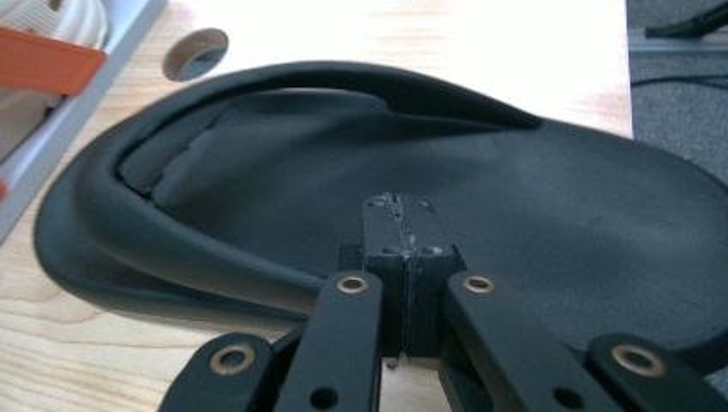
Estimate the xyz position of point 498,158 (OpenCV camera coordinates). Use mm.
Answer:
(55, -19, 153)

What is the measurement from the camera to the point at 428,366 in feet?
0.429

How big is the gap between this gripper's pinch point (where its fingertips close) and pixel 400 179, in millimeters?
53

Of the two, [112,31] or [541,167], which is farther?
[112,31]

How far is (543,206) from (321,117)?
0.338 feet

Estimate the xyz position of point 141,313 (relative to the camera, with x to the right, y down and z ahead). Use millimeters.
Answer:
(-97, 47, 163)

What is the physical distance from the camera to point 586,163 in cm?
14.6

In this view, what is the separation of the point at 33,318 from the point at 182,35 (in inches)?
7.80

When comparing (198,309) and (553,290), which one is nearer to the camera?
(553,290)

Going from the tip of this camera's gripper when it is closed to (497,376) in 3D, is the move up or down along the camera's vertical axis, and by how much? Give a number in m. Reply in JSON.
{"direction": "down", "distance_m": 0.018}

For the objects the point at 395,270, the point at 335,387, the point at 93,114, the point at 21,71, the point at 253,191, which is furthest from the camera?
the point at 93,114

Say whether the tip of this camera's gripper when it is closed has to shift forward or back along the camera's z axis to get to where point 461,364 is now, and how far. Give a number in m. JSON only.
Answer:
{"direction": "back", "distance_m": 0.040}

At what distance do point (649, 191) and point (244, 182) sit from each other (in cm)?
16.5

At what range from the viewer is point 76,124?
23.7cm

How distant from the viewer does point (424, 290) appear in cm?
8.0

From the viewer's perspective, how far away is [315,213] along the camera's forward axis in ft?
0.533

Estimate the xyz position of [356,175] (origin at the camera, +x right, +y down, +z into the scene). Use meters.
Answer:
(-0.003, -0.013, 0.166)

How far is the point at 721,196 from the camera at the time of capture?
0.421 ft

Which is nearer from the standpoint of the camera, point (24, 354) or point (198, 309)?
point (198, 309)

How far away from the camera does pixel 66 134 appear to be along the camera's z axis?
0.232m

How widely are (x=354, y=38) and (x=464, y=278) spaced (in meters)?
0.188

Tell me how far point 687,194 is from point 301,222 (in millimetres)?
146

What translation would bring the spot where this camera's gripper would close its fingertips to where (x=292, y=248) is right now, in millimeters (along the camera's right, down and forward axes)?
(-38, 11, 42)

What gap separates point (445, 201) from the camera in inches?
5.85

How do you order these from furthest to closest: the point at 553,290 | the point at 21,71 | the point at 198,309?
the point at 21,71 > the point at 198,309 > the point at 553,290

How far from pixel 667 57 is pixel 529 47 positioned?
1.036 meters

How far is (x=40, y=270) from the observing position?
194 millimetres
